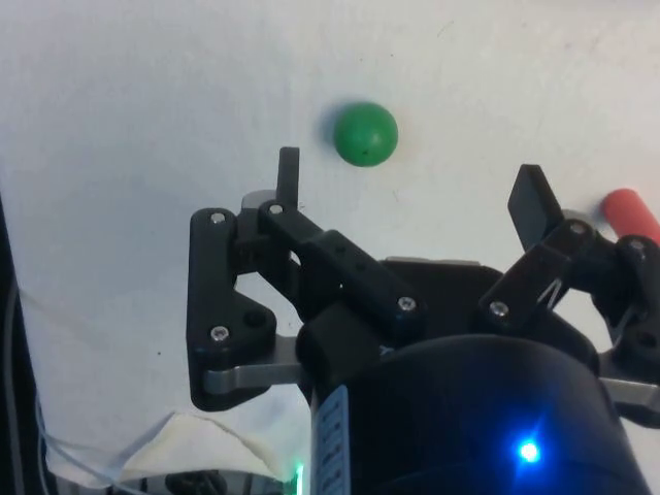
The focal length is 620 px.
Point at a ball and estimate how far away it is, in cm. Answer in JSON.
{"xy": [365, 133], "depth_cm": 41.0}
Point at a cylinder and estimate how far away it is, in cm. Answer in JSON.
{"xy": [630, 215], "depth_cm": 46.0}
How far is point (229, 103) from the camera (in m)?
0.439
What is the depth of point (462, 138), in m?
0.453
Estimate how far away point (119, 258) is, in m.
0.526
